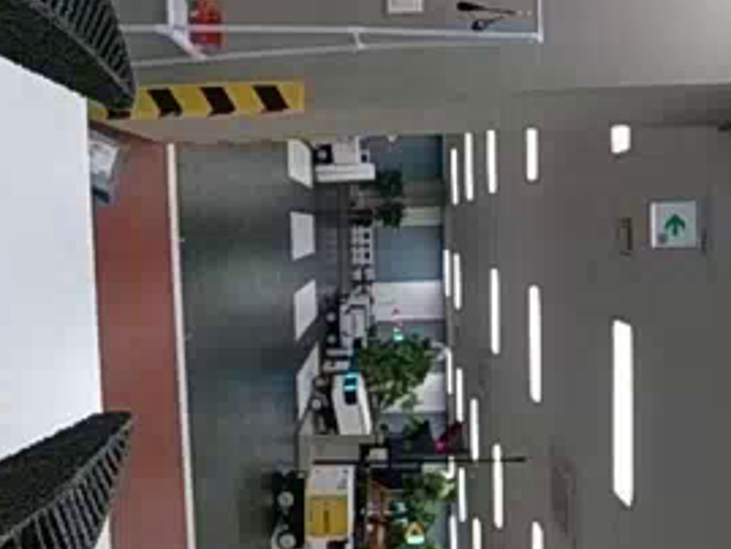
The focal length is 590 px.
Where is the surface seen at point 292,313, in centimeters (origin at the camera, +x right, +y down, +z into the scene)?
(-81.2, 43.5, 657.1)

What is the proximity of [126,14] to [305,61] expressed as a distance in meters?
0.654

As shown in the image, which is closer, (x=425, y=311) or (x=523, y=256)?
(x=523, y=256)

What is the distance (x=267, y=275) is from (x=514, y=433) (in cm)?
423.1

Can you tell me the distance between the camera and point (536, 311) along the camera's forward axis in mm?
6465

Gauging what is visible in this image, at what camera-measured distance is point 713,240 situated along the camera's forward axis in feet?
9.546

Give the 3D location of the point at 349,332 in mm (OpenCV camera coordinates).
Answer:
(-265, 959, 9751)

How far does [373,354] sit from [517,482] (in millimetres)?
3019

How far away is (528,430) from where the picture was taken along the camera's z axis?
7061 millimetres

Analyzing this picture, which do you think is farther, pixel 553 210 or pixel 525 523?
pixel 525 523

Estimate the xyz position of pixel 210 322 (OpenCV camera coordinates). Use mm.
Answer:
(-966, 296, 3694)

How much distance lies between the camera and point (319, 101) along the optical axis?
2.051 meters

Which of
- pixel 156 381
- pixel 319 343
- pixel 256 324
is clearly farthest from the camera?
pixel 319 343

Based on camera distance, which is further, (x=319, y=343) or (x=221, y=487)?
(x=319, y=343)

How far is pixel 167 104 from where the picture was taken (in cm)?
208.2

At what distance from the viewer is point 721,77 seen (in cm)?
196.2

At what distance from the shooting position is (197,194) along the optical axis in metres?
3.464

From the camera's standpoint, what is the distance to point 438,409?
12547mm

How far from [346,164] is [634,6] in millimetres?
7455

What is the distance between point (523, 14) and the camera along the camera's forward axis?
6.367 feet

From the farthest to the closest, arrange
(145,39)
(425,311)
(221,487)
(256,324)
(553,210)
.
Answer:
1. (425,311)
2. (553,210)
3. (256,324)
4. (221,487)
5. (145,39)

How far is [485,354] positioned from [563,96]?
7.889 metres

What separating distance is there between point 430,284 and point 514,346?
475.2 centimetres
